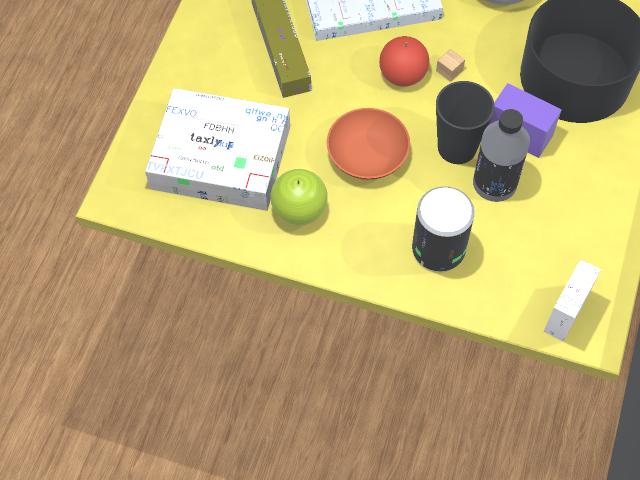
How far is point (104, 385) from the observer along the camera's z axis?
2398mm

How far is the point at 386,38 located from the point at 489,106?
0.252 m

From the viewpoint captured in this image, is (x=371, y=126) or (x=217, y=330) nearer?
(x=371, y=126)

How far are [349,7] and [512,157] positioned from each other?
1.304 ft

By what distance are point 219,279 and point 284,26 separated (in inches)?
38.29

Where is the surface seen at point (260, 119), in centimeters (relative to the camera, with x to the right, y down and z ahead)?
(-8.4, -17.1, 156.0)

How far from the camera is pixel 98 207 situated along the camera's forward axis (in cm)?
155.2

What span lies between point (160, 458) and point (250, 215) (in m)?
0.952

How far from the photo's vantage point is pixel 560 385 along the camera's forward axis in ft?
7.837

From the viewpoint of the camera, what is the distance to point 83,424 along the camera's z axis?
235.7cm

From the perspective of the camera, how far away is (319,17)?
65.90 inches

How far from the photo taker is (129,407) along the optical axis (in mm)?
2374

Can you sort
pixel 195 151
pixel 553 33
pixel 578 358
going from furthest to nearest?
pixel 553 33
pixel 195 151
pixel 578 358

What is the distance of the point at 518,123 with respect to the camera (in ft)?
4.656

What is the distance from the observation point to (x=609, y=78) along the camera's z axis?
1643 millimetres

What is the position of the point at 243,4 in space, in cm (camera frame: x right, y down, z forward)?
(-11.9, -36.8, 172.0)

